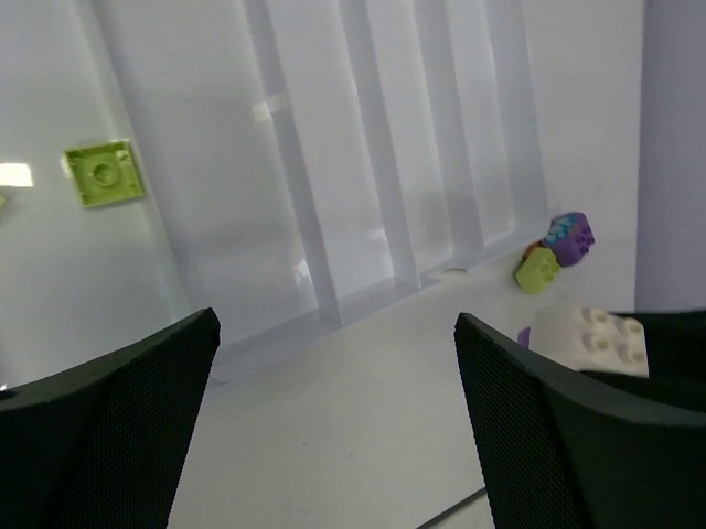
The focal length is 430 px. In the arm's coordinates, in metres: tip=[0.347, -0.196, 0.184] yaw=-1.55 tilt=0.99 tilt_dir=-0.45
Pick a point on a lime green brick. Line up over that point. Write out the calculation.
Lime green brick: pixel (104, 170)
Spot straight below the gripper: (200, 282)
Gap right in the picture ≈ -0.059 m
Gap up in the picture ≈ 0.066 m
Picture right, in the arm's axes = (cos(yaw), sin(yaw)) = (cos(-1.55), sin(-1.55)) = (0.021, -1.000)
Picture up, in the arm's axes = (-sin(yaw), cos(yaw)) = (1.000, 0.021)
Move = gap right · picture right + gap up · picture up = -0.059 · (0.021, -1.000) + 0.066 · (1.000, 0.021) = (0.065, 0.060) m
Target = tip + move = (0.347, -0.196) + (0.065, 0.060) = (0.412, -0.136) m
Length of the move = √(0.065² + 0.060²) = 0.088 m
Lined up before moving (within 0.02 m)? 0.088 ≥ 0.02, so no
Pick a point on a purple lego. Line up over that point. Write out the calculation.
Purple lego: pixel (569, 239)
Spot straight below the gripper: (200, 282)
Gap right in the picture ≈ 0.387 m
Gap up in the picture ≈ 0.035 m
Picture right, in the arm's axes = (cos(yaw), sin(yaw)) = (cos(-1.55), sin(-1.55)) = (0.021, -1.000)
Picture up, in the arm's axes = (-sin(yaw), cos(yaw)) = (1.000, 0.021)
Move = gap right · picture right + gap up · picture up = 0.387 · (0.021, -1.000) + 0.035 · (1.000, 0.021) = (0.043, -0.386) m
Target = tip + move = (0.347, -0.196) + (0.043, -0.386) = (0.390, -0.582) m
Length of the move = √(0.043² + (-0.386)²) = 0.388 m
Lined up before moving (within 0.02 m)? 0.388 ≥ 0.02, so no
